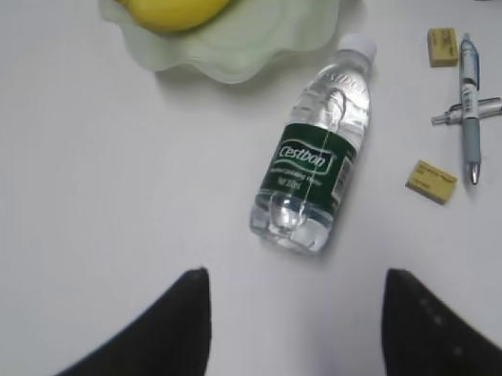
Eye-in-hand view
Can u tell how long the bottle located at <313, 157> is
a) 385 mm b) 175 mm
b)
